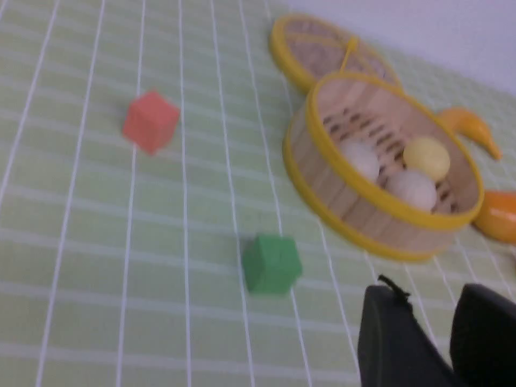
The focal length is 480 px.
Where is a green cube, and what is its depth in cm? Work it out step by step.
Position in the image: (271, 262)
Endpoints: (242, 264), (301, 264)
Span in the image = 301 - 242 = 59 px
Real span ≈ 5.1 cm
Depth = focal length × real span / span in the image = 480 × 5.1 / 59 = 41.5 cm
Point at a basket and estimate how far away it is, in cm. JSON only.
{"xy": [357, 108], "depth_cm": 62.0}
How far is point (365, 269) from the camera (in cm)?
48.9
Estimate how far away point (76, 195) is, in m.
0.40
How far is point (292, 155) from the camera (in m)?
0.53
